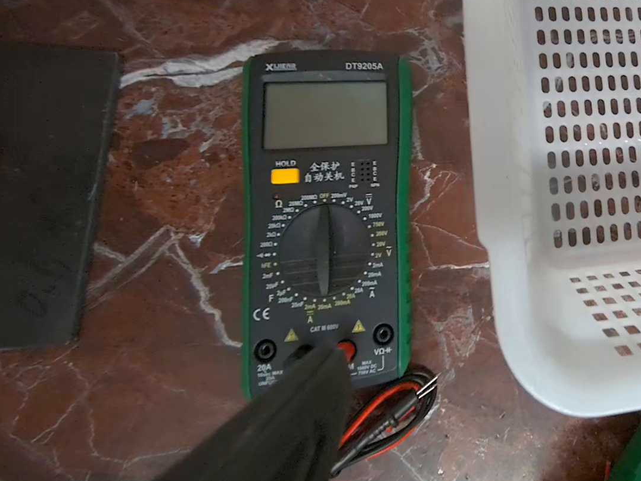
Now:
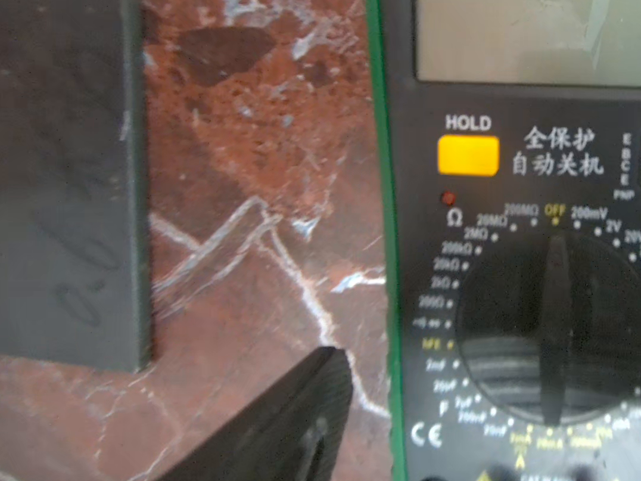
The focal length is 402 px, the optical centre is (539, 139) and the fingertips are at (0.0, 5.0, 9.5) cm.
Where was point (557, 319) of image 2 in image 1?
[327, 244]
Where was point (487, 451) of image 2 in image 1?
[293, 317]
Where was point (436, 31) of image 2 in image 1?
[272, 130]
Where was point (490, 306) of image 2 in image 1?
[295, 243]
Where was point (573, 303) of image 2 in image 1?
[335, 237]
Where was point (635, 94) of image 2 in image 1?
[356, 147]
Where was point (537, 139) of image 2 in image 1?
[315, 167]
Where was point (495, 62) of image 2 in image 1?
[297, 140]
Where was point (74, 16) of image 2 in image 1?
[71, 138]
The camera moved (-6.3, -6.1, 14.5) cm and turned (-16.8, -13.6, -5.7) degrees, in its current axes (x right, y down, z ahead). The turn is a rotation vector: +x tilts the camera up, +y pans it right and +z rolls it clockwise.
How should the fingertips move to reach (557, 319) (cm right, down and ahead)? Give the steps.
Same point in image 1: (327, 244)
Lens distortion: small
With the camera's turn undone = (327, 244) rotated by (16.8, 13.6, 5.7) degrees = (438, 105)
Disparity in y = 105 − 319 = -214 px
Pixels from centre = 105 − 139 = -34 px
Depth = (focal length × move down − pixels from centre × move ahead) / disparity = (402 × (-6.1) − (-34) × 14.5) / (-214) = (-2452.2 − (-493)) / (-214) = -1959.2 / (-214) = 9.2 cm
Right of the camera ≈ 0.4 cm
Down from the camera ≈ 3.8 cm
From the fingertips = (right, down, depth) − fingertips = (0.4, 3.8, 9.2) − (0.0, 5.0, 9.5) = (0.4, -1.2, -0.3) cm
Between the fingers? maybe
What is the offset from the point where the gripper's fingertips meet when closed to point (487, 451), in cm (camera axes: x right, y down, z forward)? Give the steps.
Same point in image 1: (293, 317)
Lens distortion: small
With the camera's turn undone = (293, 317) rotated by (16.8, 13.6, 5.7) degrees = (413, 162)
Disparity in y = 162 − 451 = -289 px
Pixels from centre = 162 − 139 = 23 px
Depth = (focal length × move down − pixels from centre × move ahead) / disparity = (402 × (-6.1) − 23 × 14.5) / (-289) = (-2452.2 − 333.5) / (-289) = -2785.7 / (-289) = 9.6 cm
Right of the camera ≈ -1.2 cm
Down from the camera ≈ 7.0 cm
From the fingertips = (right, down, depth) − fingertips = (-1.2, 7.0, 9.6) − (0.0, 5.0, 9.5) = (-1.2, 2.0, 0.1) cm
Between the fingers? maybe
